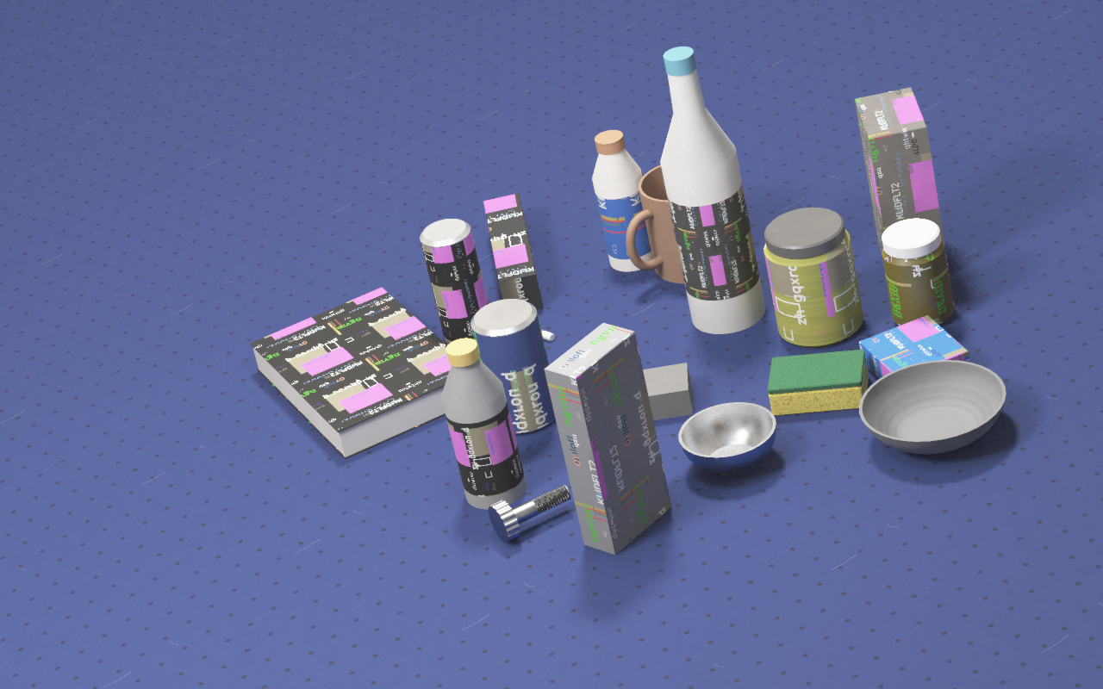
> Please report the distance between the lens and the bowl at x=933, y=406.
About 3.19m.
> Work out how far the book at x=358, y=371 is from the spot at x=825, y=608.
That's roughly 0.65m.
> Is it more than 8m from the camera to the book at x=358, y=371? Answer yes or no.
no
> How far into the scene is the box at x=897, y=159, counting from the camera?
Looks like 3.33m.
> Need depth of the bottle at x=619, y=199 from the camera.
About 3.49m from the camera.
